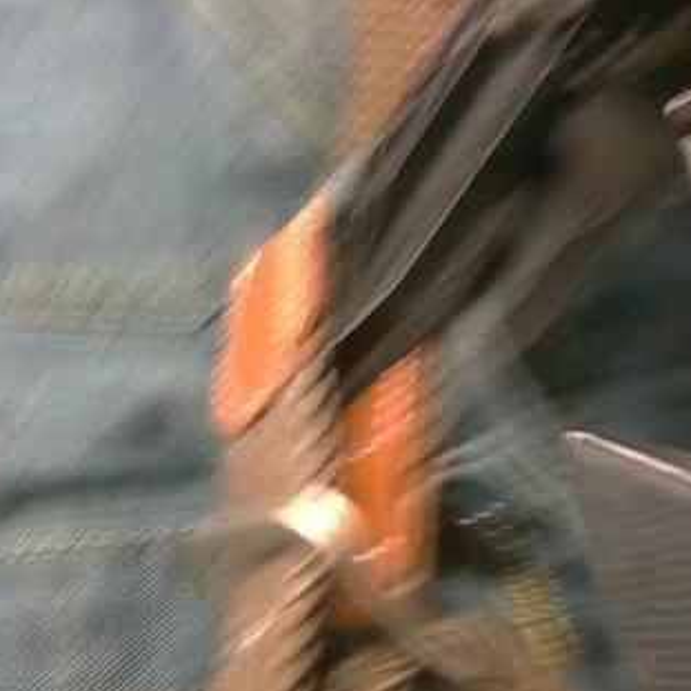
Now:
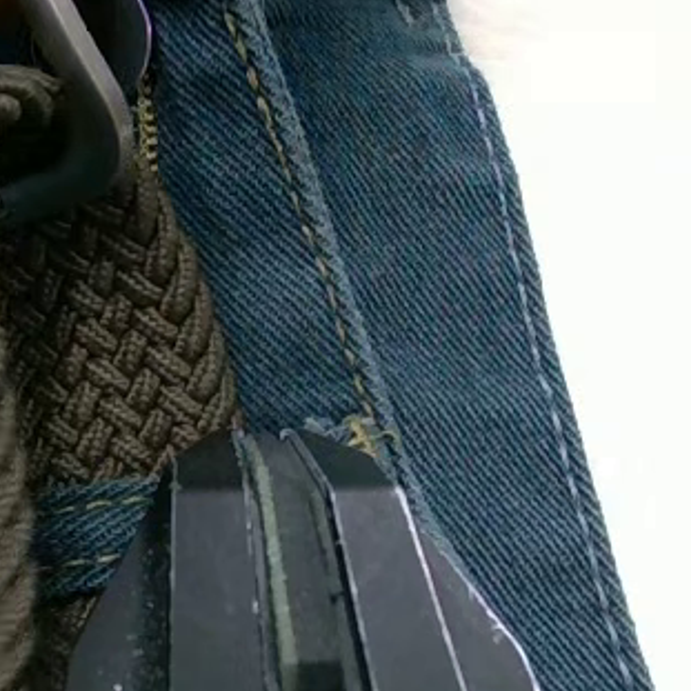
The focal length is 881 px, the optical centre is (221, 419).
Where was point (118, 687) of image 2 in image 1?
out of view
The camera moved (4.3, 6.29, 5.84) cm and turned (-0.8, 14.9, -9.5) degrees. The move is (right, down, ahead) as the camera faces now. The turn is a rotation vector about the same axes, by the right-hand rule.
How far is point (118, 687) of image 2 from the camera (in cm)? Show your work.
In image 1: out of view, so can't triangulate
Depth by eye ≈ 5.9 cm
